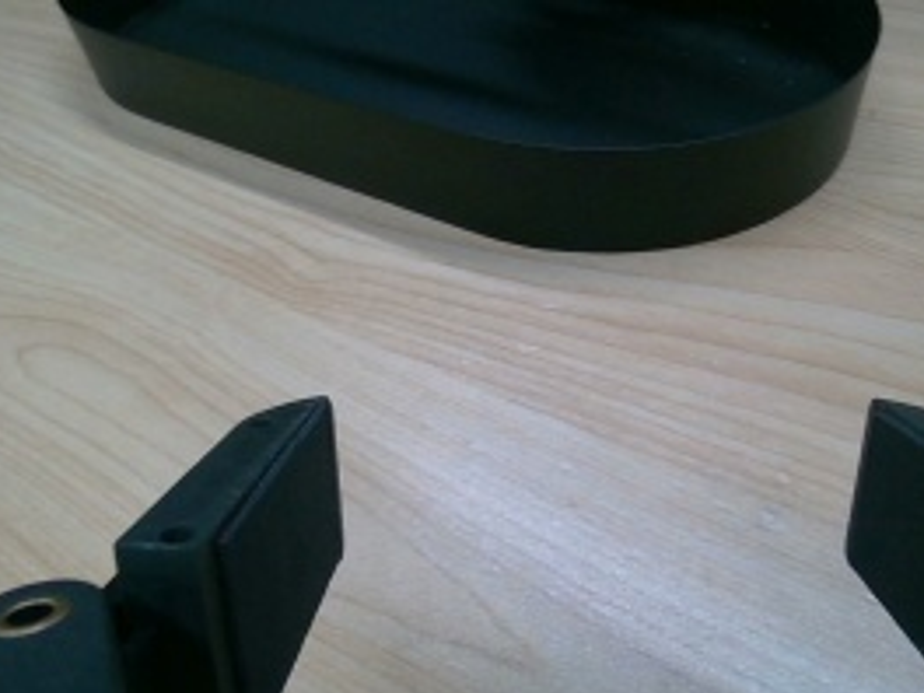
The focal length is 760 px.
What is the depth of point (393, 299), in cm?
19.3
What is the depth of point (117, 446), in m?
0.166
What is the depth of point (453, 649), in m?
0.132
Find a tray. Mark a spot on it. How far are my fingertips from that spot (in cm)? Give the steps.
Where the fingertips would meet: at (594, 464), depth ≈ 11.2 cm
Tray: at (547, 173), depth ≈ 18.4 cm
Ahead = object depth − fingertip depth = 18.4 − 11.2 = 7.2 cm
Right of the fingertips ≈ -0.6 cm
Down from the fingertips ≈ -6.6 cm
Straight-line distance = √(ahead² + right² + down²) = √(7.2² + (-0.6)² + (-6.6)²) = 9.8 cm
